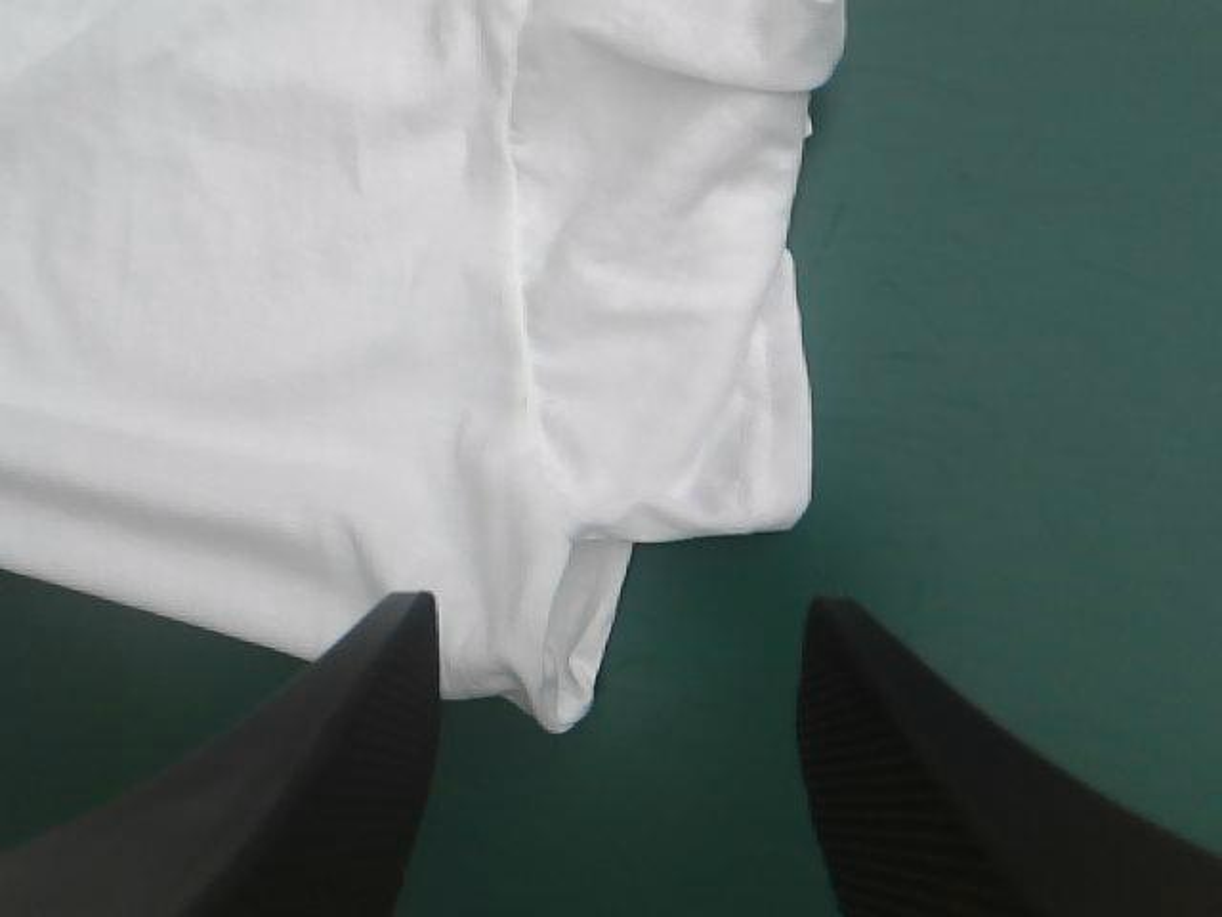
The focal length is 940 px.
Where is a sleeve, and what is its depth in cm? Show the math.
Position in the image: (659, 113)
Edge pixels: (520, 270), (791, 270)
Span in the image = 791 - 520 = 271 px
Real span ≈ 8.3 cm
Distance = focal length × real span / span in the image = 940 × 8.3 / 271 = 28.8 cm
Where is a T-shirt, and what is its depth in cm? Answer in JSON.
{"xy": [396, 295], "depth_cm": 29.6}
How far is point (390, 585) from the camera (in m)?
0.294
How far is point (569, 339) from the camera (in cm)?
28.8
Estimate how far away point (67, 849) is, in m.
0.066
